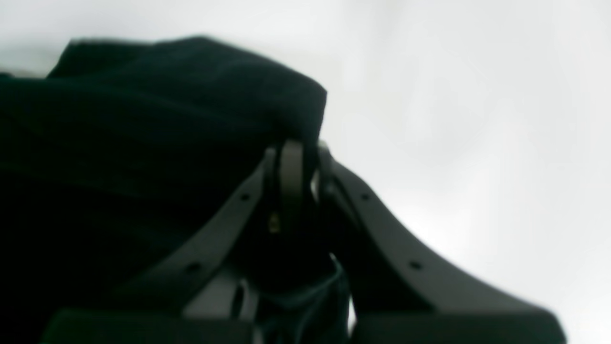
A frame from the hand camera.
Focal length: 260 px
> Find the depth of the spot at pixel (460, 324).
4.0 centimetres
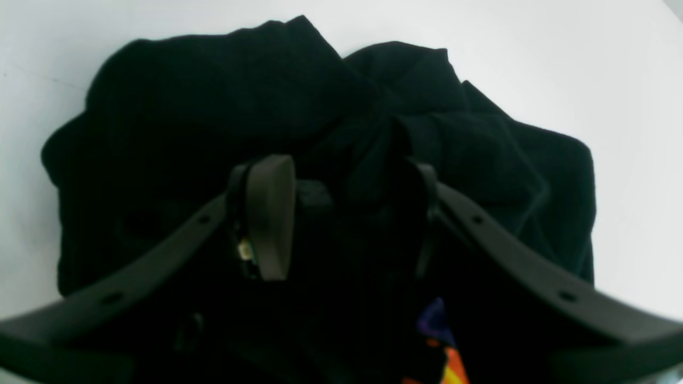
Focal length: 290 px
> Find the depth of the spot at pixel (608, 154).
23.0 centimetres
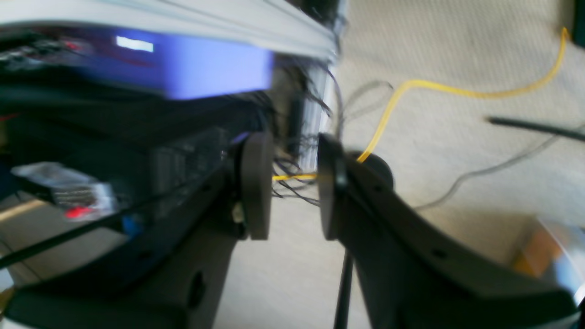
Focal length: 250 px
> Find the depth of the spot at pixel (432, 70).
65.2 centimetres
